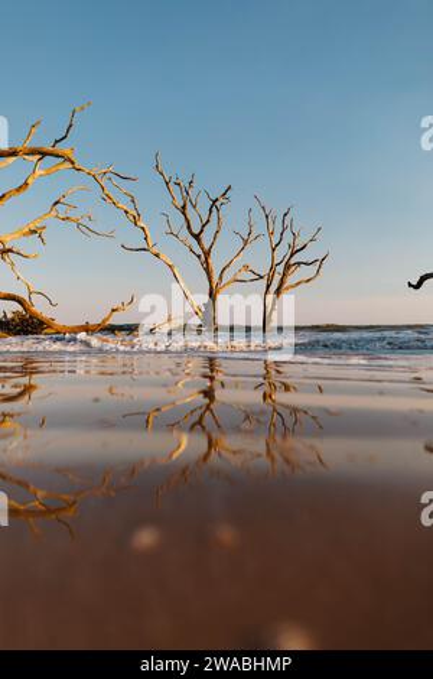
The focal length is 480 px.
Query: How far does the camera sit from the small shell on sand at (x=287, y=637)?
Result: Looks like 28.4 cm.
